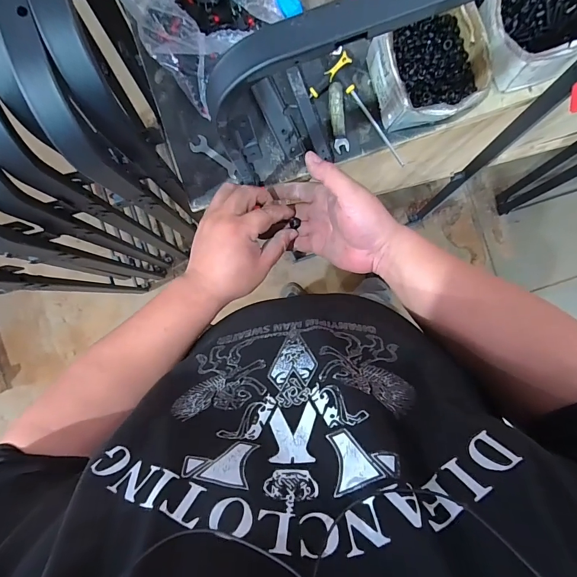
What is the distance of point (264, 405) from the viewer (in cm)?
24.9

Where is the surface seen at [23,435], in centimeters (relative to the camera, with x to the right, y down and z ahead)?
(-22.1, 12.3, 29.2)

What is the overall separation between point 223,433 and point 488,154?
0.82 meters

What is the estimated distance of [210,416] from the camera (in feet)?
0.81

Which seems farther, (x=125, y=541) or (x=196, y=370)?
(x=196, y=370)

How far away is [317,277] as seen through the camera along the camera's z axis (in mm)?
1379

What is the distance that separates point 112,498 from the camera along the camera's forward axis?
18.5 centimetres

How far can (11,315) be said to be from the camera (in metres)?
1.41

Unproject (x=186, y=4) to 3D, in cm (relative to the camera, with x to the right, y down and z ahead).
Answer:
(-16.2, -45.4, 55.8)

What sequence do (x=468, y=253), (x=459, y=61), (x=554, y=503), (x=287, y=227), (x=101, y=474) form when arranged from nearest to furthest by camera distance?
(x=554, y=503) < (x=101, y=474) < (x=287, y=227) < (x=459, y=61) < (x=468, y=253)

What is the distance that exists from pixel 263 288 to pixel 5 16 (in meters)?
1.15

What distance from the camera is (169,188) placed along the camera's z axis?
1.819 ft

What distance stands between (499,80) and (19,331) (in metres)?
1.75

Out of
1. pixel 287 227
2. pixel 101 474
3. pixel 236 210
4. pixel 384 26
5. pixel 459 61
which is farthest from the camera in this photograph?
pixel 459 61

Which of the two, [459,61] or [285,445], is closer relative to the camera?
[285,445]

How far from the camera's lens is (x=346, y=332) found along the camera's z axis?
30.5 centimetres

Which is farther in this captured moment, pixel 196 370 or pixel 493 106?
pixel 493 106

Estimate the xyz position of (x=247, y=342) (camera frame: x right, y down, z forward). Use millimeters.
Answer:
(-36, 48, 311)

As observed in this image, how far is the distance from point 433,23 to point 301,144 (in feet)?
0.90

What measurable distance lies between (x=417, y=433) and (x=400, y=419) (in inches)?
0.64

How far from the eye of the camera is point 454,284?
1.099 ft

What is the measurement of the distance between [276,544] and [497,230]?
1.56 m

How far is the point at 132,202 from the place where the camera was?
19.13 inches
